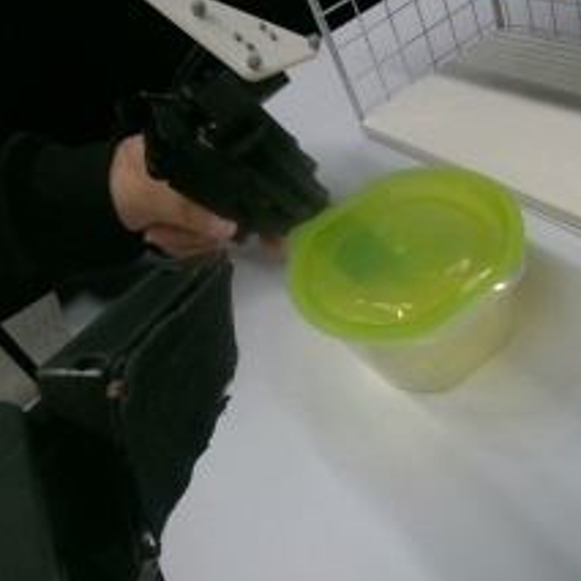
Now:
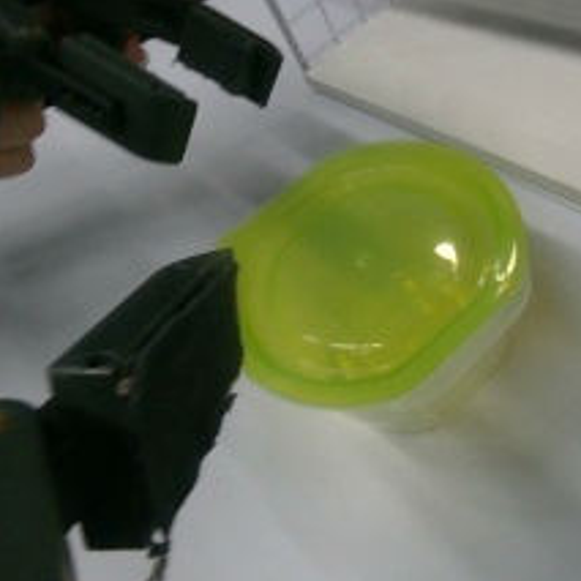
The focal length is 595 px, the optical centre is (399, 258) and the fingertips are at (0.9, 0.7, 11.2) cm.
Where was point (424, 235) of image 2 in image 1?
[449, 235]
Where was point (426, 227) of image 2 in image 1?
[451, 229]
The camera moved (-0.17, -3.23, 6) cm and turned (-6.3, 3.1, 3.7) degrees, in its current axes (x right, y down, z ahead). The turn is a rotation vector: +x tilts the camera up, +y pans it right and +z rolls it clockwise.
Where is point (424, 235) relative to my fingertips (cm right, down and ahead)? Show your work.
Match in image 1: (449, 235)
Lens distortion: small
Without the rotation = (449, 235) rotated by (6.3, -3.1, -3.7) degrees = (413, 167)
Shift in y = 167 - 235 = -68 px
Pixels from centre = 167 - 258 = -91 px
Depth = (focal length * move down - pixels from centre * move ahead) / shift = (595 * (-3.23) - (-91) * 6) / (-68) = (-1921.85 - (-546)) / (-68) = -1375.85 / (-68) = 20.2 cm
Right of the camera = (x - centre x) * depth / focal length = (424 - 399) * 20.2 / 595 = 0.8 cm
Down from the camera = (y - centre y) * depth / focal length = (235 - 258) * 20.2 / 595 = -0.8 cm
Offset = (right, down, depth) - fingertips = (0.8, -0.8, 20.2) - (0.9, 0.7, 11.2) = (-0.1, -1.5, 9.0) cm
Would closing now pinch that exact spot? no
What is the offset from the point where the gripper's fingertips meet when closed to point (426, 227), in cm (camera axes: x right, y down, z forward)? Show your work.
Match in image 1: (451, 229)
Lens distortion: small
Without the rotation = (451, 229) rotated by (6.3, -3.1, -3.7) degrees = (415, 161)
Shift in y = 161 - 227 = -66 px
Pixels from centre = 161 - 258 = -97 px
Depth = (focal length * move down - pixels from centre * move ahead) / shift = (595 * (-3.23) - (-97) * 6) / (-66) = (-1921.85 - (-582)) / (-66) = -1339.85 / (-66) = 20.3 cm
Right of the camera = (x - centre x) * depth / focal length = (426 - 399) * 20.3 / 595 = 0.9 cm
Down from the camera = (y - centre y) * depth / focal length = (227 - 258) * 20.3 / 595 = -1.1 cm
Offset = (right, down, depth) - fingertips = (0.9, -1.1, 20.3) - (0.9, 0.7, 11.2) = (0.0, -1.8, 9.1) cm
Would closing now pinch that exact spot? no
